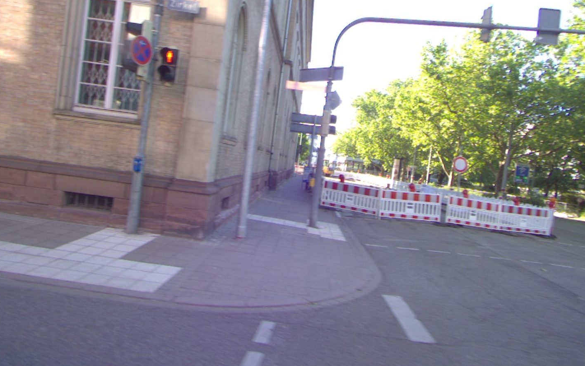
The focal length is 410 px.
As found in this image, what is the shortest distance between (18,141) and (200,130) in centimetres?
313

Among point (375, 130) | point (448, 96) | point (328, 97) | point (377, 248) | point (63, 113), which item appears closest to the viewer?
point (63, 113)

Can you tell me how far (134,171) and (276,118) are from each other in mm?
12838

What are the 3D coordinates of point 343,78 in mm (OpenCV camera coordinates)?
(1307, -2582, 10303)

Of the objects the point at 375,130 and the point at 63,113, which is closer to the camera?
the point at 63,113

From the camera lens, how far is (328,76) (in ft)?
34.6

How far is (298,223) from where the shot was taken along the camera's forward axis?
35.1 feet

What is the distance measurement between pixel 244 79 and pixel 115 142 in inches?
145

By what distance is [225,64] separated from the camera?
7069 millimetres

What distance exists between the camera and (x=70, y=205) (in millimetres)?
7116

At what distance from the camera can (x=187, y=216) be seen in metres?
6.83

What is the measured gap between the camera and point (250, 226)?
29.5 ft

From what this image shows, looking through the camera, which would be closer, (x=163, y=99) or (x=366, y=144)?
(x=163, y=99)

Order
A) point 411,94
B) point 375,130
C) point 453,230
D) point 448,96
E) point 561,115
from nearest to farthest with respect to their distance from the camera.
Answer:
point 453,230 → point 561,115 → point 448,96 → point 411,94 → point 375,130

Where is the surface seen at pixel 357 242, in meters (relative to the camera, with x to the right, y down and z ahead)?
(1.49, 1.31, 9.29)

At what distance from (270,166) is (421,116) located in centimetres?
2976

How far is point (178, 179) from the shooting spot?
22.6ft

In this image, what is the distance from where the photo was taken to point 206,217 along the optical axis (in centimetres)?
681

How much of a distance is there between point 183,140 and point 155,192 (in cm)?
97

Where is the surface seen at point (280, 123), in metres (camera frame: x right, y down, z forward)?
(-0.54, -2.73, 19.18)

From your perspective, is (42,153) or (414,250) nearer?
(42,153)

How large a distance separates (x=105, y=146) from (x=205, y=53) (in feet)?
7.45

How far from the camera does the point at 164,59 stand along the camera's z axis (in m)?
6.44
